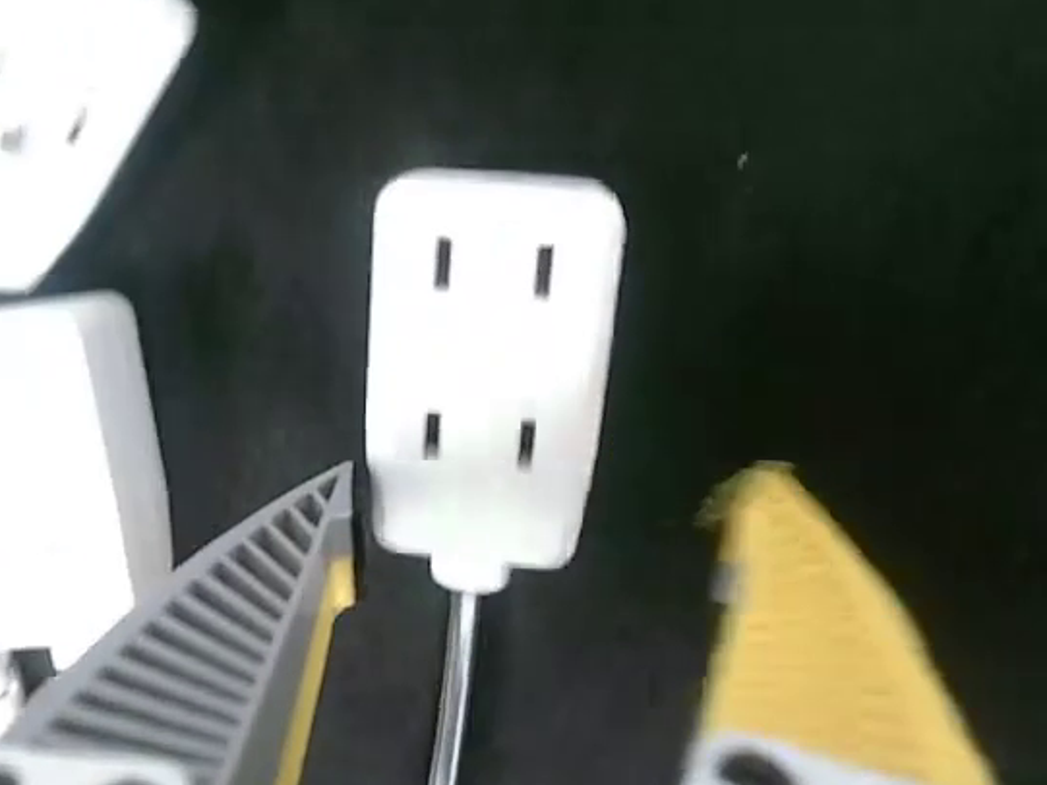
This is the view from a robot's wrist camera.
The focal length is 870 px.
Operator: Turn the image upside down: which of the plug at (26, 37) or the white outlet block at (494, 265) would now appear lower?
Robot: The plug.
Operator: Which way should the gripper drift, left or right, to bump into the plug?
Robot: Left.
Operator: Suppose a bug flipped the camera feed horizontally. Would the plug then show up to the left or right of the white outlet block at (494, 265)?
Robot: Right.
